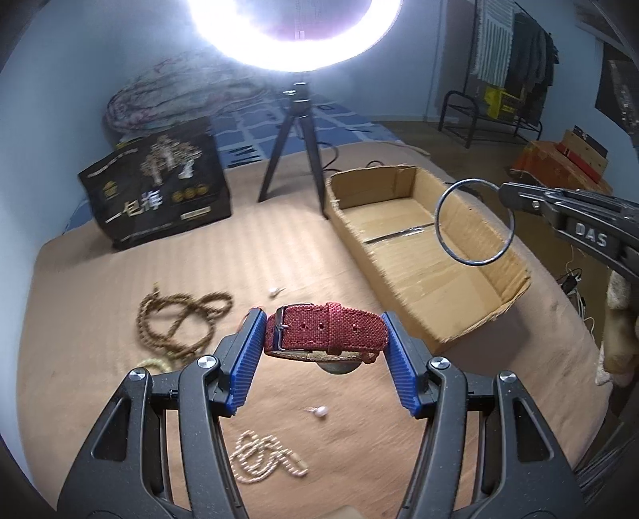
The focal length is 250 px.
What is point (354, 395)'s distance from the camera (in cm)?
20.0

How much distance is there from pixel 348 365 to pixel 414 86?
2.162 meters

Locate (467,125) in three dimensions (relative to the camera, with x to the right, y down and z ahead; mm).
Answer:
(1447, -1250, 1878)

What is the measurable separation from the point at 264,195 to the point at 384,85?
1.723 metres

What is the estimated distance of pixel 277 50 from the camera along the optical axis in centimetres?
22.4

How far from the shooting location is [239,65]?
737 millimetres

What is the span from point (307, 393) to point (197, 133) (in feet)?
1.143

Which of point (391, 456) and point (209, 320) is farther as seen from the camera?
point (209, 320)

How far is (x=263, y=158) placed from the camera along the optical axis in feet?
1.764

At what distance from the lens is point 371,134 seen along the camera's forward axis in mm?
650

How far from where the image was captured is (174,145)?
0.282 metres

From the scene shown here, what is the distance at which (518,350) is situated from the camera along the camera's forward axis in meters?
0.214

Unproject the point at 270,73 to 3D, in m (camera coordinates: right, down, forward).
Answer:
(-0.211, -0.753, 0.827)

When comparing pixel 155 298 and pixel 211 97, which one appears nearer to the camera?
pixel 155 298

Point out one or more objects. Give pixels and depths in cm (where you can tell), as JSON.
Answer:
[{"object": "brown bead necklace", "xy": [179, 323]}, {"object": "black tripod", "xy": [301, 107], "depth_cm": 30.1}, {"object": "small pearl earring", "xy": [319, 411], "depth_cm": 18.7}, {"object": "tan blanket-covered bed", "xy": [100, 288]}, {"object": "black printed bag", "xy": [159, 191], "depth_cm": 31.0}, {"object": "open cardboard box", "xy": [423, 255], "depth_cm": 31.1}]

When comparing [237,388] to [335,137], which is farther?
[335,137]

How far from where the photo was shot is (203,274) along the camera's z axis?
0.295 meters

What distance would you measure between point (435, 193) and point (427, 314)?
199 millimetres
